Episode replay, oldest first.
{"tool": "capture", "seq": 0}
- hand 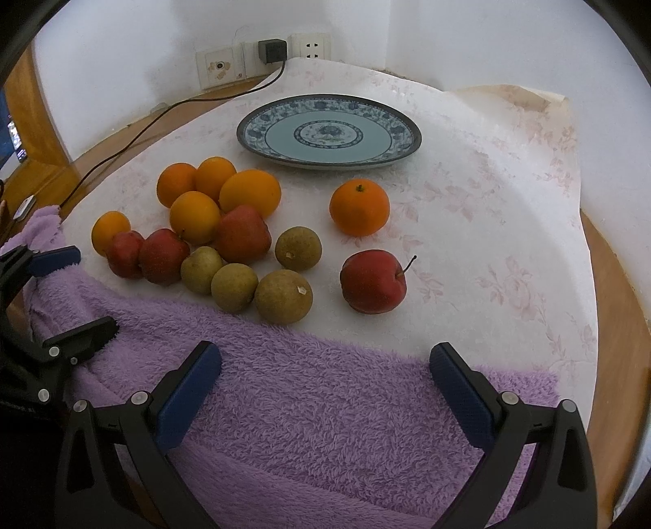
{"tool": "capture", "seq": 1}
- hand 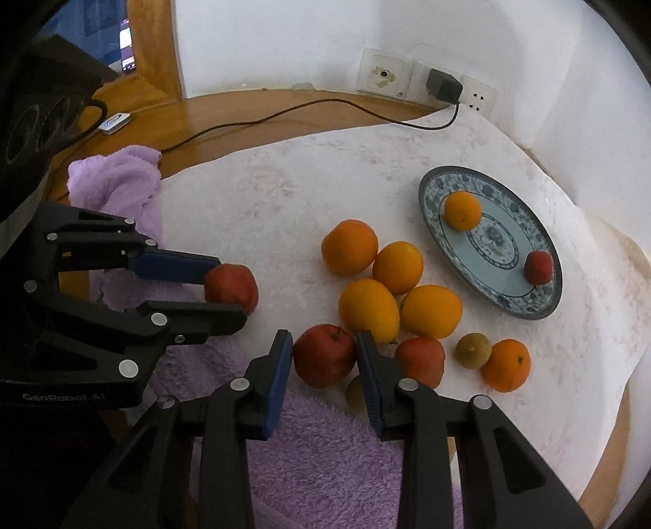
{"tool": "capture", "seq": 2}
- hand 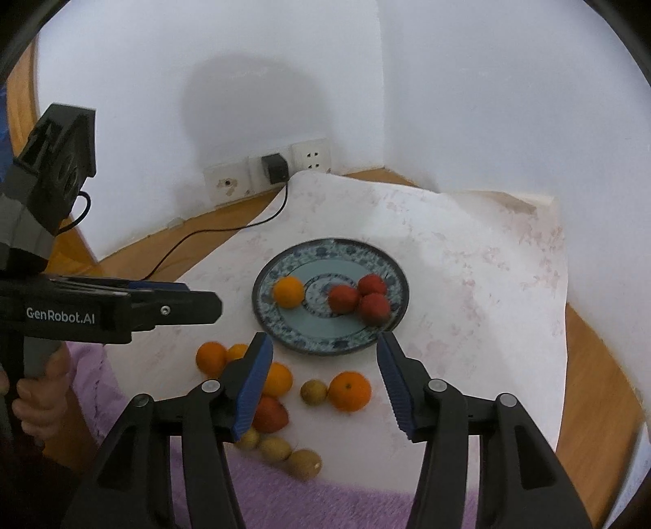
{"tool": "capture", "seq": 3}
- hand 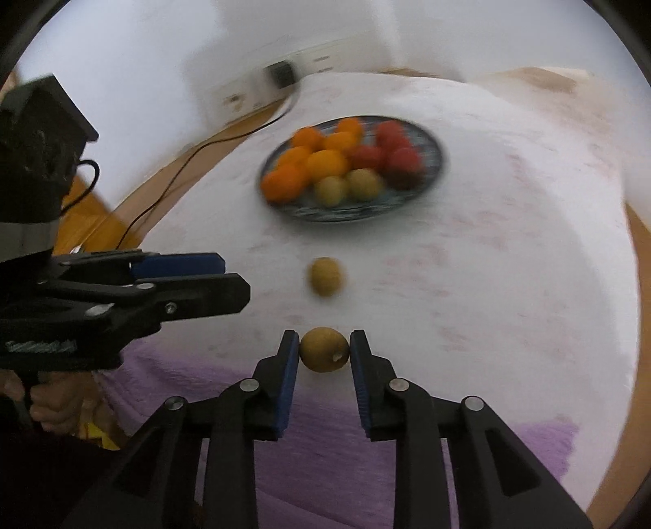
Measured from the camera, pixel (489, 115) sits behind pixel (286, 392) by 15.8 centimetres.
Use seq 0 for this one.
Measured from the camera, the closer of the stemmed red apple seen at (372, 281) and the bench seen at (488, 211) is the stemmed red apple.
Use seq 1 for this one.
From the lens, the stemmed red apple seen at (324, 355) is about 11.0 centimetres away.
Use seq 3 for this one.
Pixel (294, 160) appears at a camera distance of 20.5 centimetres.
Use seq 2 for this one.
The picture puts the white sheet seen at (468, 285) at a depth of 28.9 centimetres.
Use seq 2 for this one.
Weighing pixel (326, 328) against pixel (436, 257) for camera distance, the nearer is pixel (326, 328).
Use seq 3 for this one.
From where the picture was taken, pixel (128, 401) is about 13.1 centimetres away.
